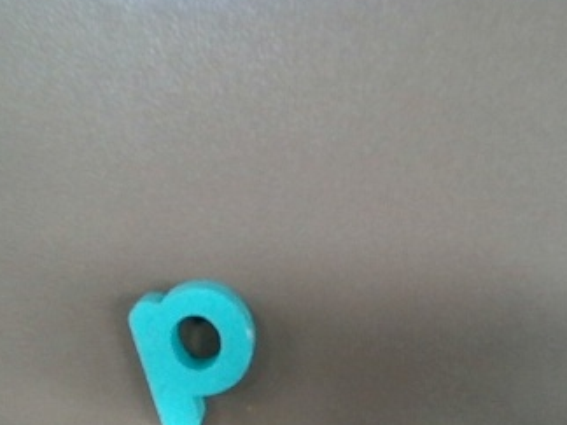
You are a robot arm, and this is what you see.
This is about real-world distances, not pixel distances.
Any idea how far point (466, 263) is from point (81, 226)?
~85 mm.
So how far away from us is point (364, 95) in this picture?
~146 mm.
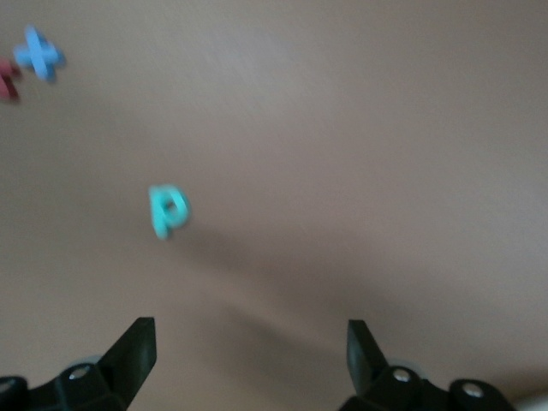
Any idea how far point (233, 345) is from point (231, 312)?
~27 mm.
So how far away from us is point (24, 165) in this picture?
~243 mm.
